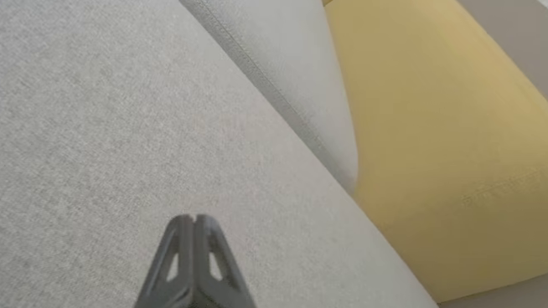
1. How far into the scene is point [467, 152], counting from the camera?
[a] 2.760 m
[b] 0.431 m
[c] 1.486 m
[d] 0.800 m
[d] 0.800 m
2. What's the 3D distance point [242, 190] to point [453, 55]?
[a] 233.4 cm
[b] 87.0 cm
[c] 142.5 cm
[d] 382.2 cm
[b] 87.0 cm
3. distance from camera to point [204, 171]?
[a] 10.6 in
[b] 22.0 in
[a] 10.6 in
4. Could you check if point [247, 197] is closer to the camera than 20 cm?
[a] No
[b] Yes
[a] No
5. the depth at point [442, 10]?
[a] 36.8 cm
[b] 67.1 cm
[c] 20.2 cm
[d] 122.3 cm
[d] 122.3 cm
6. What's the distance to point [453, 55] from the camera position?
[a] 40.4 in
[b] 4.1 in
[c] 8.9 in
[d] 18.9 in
[a] 40.4 in
